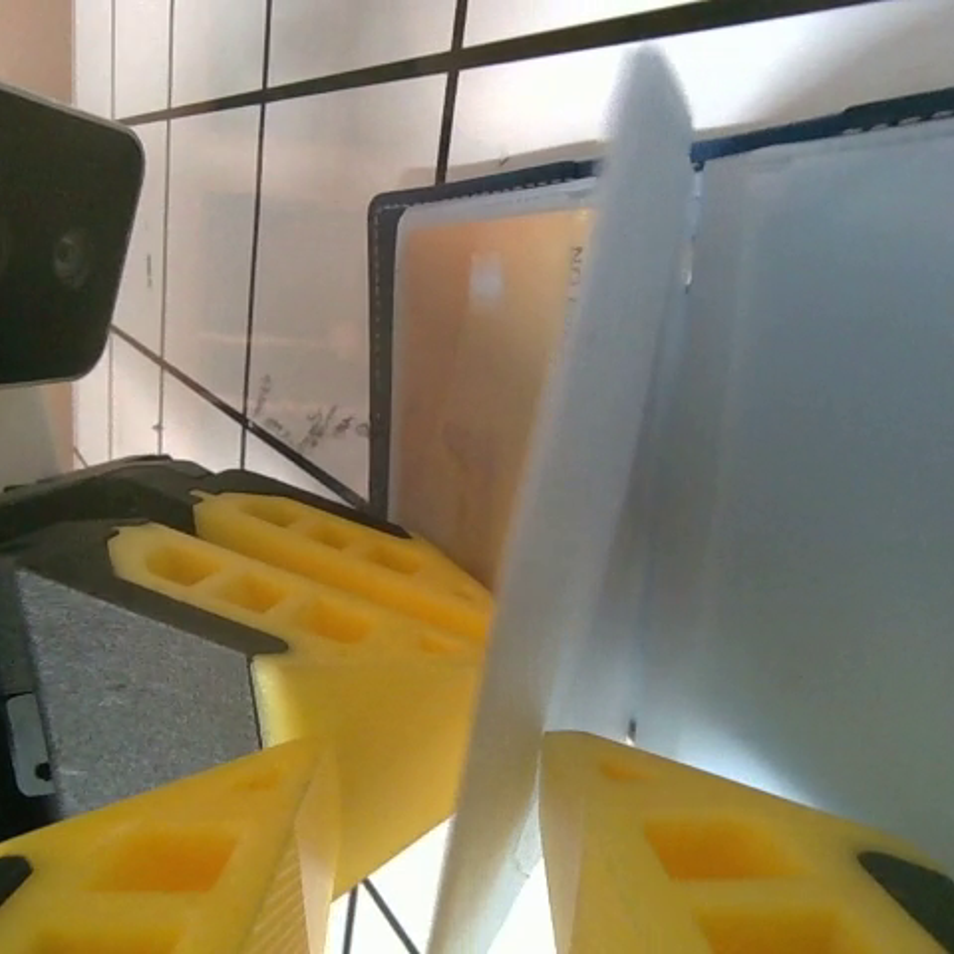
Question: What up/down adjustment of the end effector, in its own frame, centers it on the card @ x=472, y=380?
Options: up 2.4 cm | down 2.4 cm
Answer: up 2.4 cm

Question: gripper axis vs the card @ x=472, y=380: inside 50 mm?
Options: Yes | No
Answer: Yes

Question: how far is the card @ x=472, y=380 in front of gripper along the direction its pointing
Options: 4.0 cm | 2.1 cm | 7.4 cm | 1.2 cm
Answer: 7.4 cm

